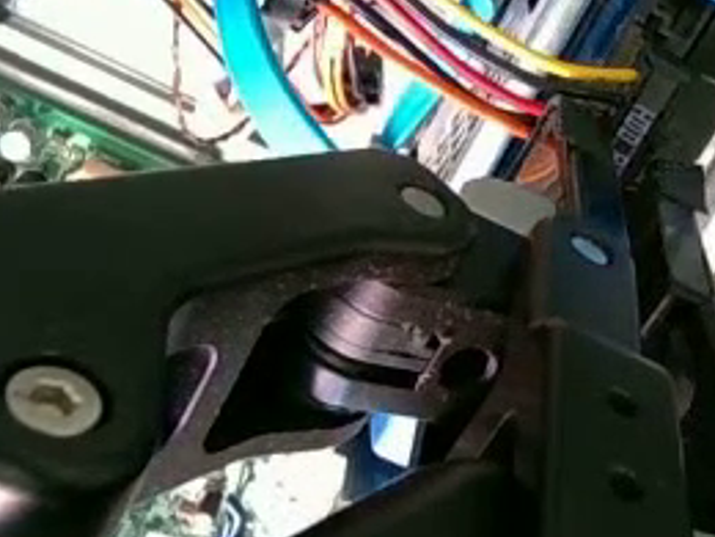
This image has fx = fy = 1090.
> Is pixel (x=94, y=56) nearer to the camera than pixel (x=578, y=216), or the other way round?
Pixel (x=578, y=216)
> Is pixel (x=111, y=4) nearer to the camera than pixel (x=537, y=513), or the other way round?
Pixel (x=537, y=513)
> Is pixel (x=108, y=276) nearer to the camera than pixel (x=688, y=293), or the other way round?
Pixel (x=108, y=276)
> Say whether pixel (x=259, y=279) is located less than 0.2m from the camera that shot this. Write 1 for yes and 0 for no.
1
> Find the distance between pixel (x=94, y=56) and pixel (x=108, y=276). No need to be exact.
About 0.25m
